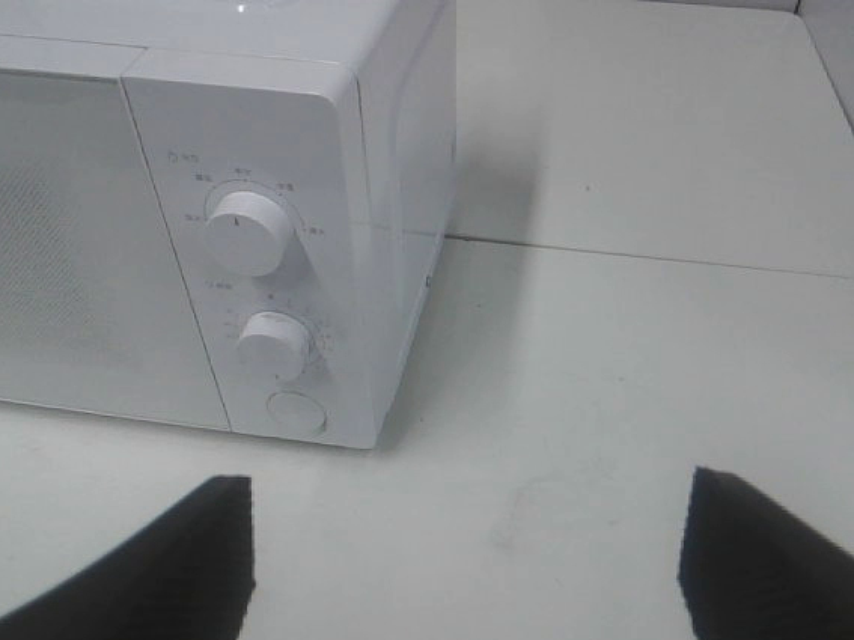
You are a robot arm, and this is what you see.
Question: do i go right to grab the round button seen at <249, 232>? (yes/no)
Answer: No

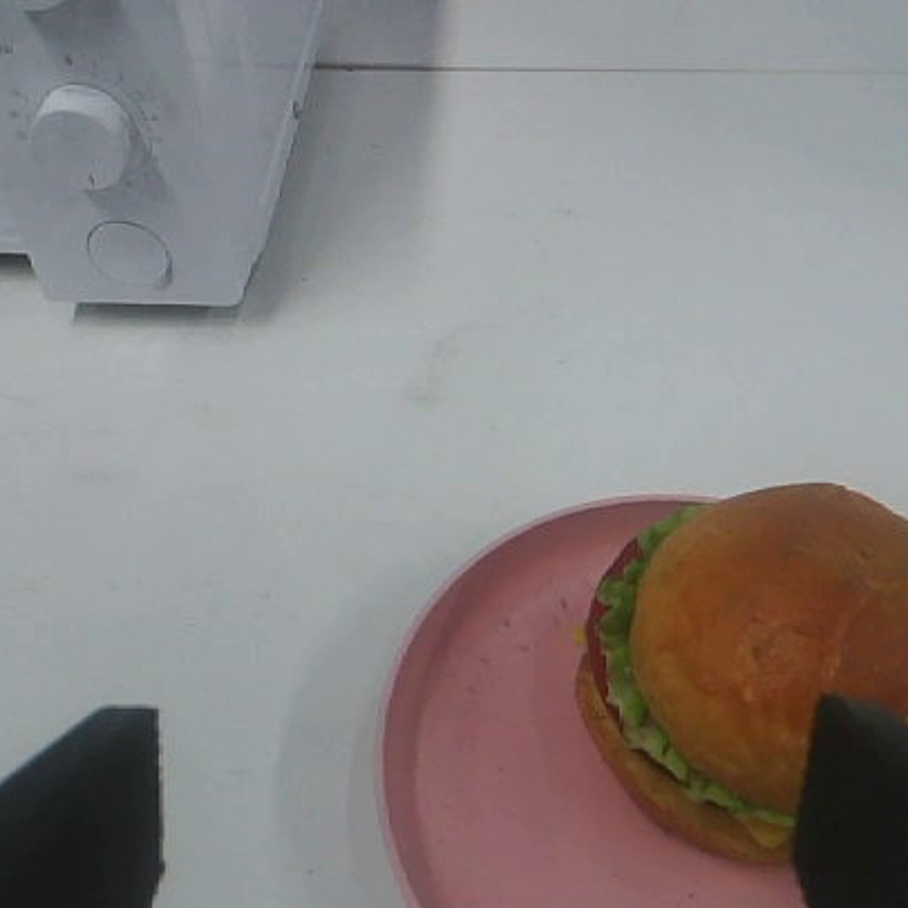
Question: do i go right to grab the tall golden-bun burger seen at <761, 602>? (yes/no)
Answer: Yes

